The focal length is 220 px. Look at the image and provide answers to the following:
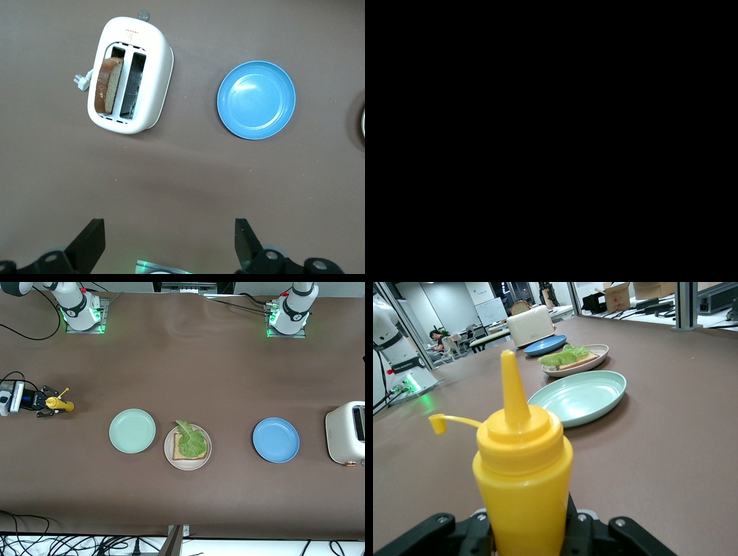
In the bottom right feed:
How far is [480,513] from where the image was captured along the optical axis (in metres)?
0.12

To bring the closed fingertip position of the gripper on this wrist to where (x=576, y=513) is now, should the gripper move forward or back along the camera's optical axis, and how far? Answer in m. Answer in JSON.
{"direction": "back", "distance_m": 0.044}

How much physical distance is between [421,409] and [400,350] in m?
0.41

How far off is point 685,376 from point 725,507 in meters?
0.28

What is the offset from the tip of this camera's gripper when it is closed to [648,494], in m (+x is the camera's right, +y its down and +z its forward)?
(0.103, 0.015, 0.058)

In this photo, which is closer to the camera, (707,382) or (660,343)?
(707,382)

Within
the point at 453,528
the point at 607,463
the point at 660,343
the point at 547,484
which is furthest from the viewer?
the point at 660,343

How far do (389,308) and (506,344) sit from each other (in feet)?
2.25

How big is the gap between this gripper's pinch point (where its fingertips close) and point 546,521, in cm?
7.2

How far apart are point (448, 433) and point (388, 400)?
69.9 cm

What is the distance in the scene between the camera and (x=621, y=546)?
97mm

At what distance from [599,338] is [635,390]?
1.657 ft

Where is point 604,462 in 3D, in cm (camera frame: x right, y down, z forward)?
(6.0, 5.3, 27.9)

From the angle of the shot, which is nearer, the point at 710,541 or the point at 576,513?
the point at 576,513

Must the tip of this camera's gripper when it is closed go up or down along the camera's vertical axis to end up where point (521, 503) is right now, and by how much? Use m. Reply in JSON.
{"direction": "up", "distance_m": 0.027}

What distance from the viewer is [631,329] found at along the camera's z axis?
81.5 centimetres

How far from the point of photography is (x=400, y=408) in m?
0.89

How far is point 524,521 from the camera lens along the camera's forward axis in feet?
0.30

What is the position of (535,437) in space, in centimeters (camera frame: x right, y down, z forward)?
(-0.8, 0.6, 8.1)

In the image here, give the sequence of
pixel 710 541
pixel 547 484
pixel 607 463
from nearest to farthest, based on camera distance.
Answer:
pixel 547 484 < pixel 710 541 < pixel 607 463

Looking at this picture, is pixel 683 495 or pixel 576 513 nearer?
pixel 576 513

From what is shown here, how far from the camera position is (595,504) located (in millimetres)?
231

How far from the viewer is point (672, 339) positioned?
0.59 metres

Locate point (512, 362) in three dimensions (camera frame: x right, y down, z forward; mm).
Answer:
(-16, -21, 79)

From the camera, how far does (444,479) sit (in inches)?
14.13

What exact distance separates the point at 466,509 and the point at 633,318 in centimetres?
101.1

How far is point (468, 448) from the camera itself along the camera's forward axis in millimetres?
421
